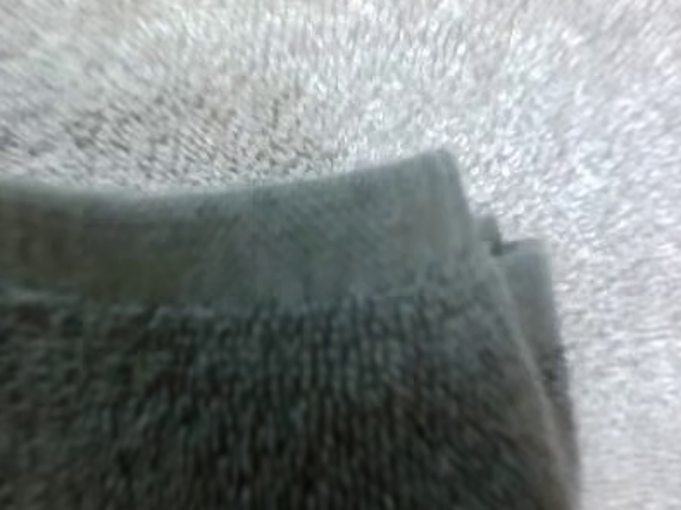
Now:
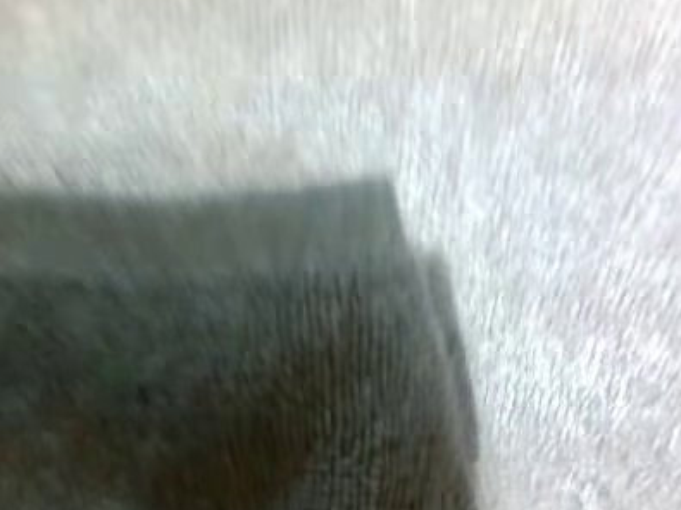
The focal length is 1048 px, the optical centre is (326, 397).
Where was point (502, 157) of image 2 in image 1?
[623, 112]
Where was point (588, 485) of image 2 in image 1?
out of view
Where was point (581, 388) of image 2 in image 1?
out of view
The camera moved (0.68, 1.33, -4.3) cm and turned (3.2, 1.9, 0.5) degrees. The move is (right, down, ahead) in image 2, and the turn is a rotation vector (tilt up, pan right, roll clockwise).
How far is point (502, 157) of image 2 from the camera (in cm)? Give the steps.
In image 1: (623, 112)
Lens distortion: small
Without the rotation = (623, 112) rotated by (-3.2, -1.9, -0.5) degrees = (580, 174)
Disparity in x = 580 - 502 = 78 px
Pixels from centre = 580 - 326 = 254 px
Depth = (focal length · move right - pixels from centre · move ahead) / disparity = (1048 · 0.68 - 254 · (-4.3)) / 78 = (712.64 - (-1092.2)) / 78 = 1804.84 / 78 = 23.1 cm
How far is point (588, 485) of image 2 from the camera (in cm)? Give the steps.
In image 1: out of view, so can't triangulate
Estimated depth ≈ 24.5 cm
